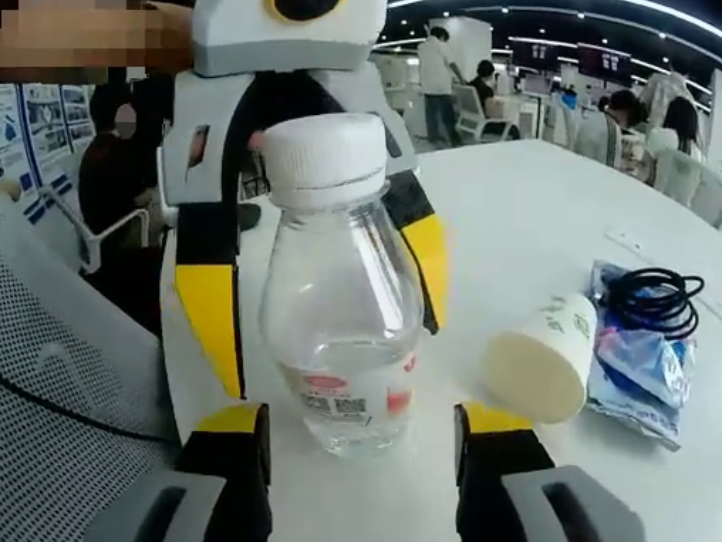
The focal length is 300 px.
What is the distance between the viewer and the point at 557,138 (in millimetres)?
3012

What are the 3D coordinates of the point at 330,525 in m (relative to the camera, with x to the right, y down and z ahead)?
(-0.017, 0.139, 0.119)

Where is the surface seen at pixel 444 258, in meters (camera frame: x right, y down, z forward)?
(0.035, -0.005, 0.122)

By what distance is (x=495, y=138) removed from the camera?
2515 mm

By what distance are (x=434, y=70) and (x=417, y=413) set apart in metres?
3.615

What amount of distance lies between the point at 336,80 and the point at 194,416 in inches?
9.01

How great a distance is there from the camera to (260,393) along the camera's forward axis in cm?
19.4

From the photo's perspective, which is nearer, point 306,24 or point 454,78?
point 306,24

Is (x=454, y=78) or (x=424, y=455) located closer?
(x=424, y=455)

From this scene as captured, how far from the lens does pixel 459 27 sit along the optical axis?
382.7cm

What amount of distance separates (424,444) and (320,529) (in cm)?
8.2

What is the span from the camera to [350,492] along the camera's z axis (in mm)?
137

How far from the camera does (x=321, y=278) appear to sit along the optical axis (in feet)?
0.277

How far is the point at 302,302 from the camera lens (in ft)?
0.285

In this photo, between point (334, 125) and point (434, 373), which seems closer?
point (334, 125)

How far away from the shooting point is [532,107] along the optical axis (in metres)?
2.661

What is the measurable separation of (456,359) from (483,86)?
120.79 inches
